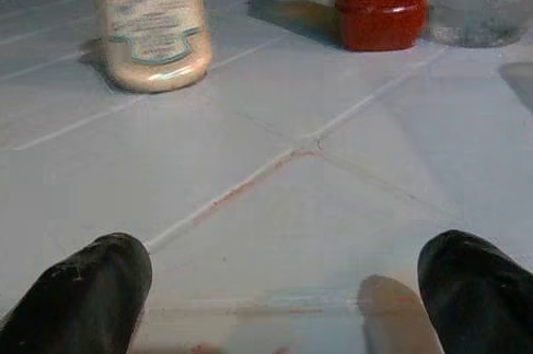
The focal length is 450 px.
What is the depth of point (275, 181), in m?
0.178
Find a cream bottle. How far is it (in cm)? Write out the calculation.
Position in the image: (150, 31)
Endpoints: (101, 37), (206, 22)
Size in the image = sqrt((206 - 101)^2 + (37 - 22)^2) = 106 px
Real size ≈ 5.7 cm
Depth = focal length * real size / size in the image = 450 * 5.7 / 106 = 24.2 cm
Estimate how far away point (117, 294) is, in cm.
8.5
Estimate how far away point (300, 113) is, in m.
0.225
